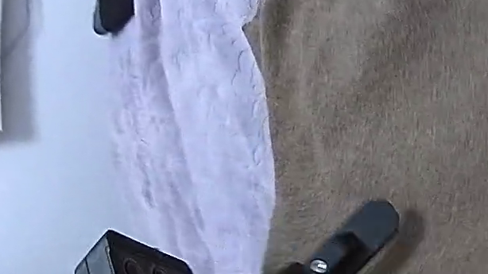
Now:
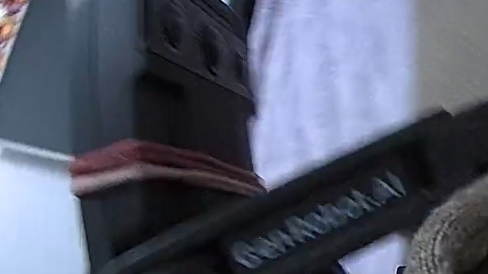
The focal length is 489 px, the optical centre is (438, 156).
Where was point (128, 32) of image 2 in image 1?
moved
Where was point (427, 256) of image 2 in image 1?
moved
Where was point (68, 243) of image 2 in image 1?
[5, 219]
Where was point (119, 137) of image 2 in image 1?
moved
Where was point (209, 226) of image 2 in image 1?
moved
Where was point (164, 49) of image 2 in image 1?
moved
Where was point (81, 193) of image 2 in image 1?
moved
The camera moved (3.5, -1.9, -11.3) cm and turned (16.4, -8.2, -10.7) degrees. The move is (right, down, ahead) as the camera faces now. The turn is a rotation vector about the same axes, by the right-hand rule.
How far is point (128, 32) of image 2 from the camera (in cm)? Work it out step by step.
In image 1: it moved, so can't triangulate
Depth by eye ≈ 9.8 cm
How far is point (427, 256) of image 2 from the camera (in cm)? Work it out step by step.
In image 1: it moved, so can't triangulate
Depth by eye ≈ 8.7 cm
